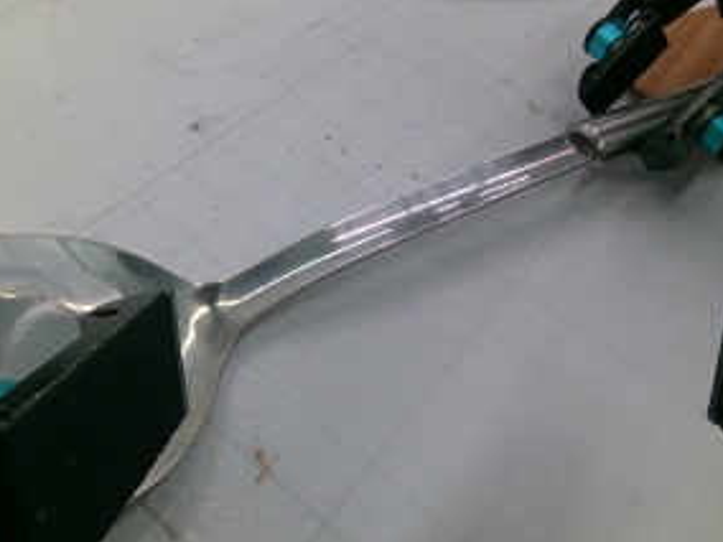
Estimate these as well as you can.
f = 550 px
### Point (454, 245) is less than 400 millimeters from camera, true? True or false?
true

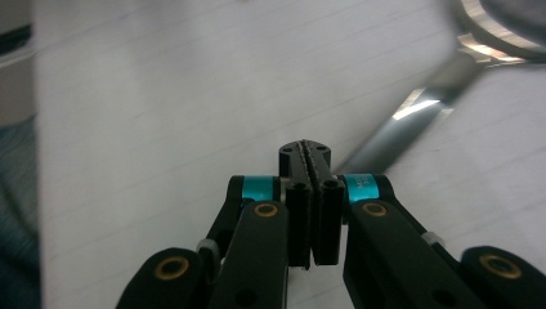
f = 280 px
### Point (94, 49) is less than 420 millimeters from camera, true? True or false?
true

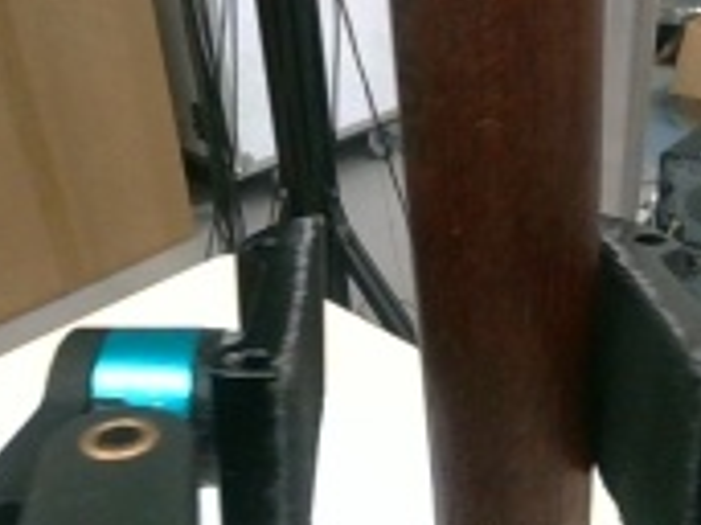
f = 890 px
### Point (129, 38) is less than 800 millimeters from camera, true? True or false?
false

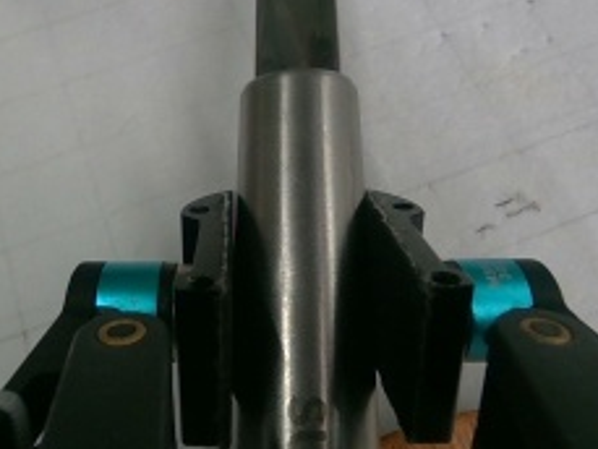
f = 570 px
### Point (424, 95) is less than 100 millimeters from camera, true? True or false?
false

